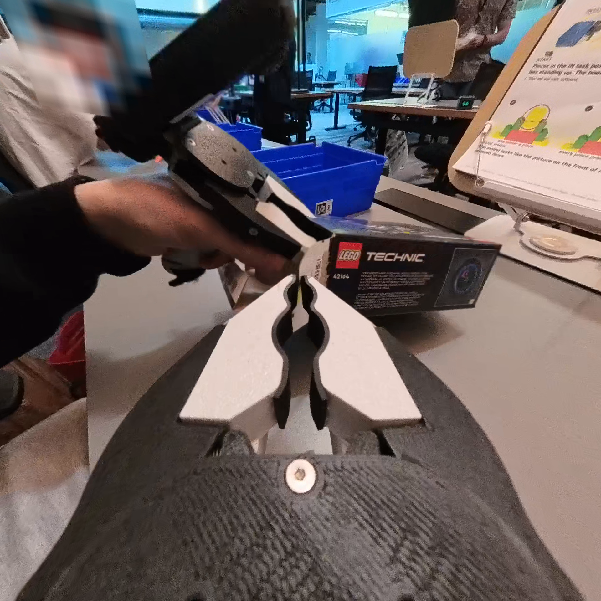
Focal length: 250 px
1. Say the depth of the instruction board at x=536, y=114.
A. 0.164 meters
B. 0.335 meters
B. 0.335 meters
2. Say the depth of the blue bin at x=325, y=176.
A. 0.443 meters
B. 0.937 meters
A. 0.443 meters
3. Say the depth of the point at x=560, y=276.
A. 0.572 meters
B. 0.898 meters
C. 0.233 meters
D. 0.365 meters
D. 0.365 meters
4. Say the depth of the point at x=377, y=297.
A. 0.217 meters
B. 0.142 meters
A. 0.217 meters
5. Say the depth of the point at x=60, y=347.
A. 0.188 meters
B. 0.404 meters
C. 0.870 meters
C. 0.870 meters
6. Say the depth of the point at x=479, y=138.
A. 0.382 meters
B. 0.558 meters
A. 0.382 meters
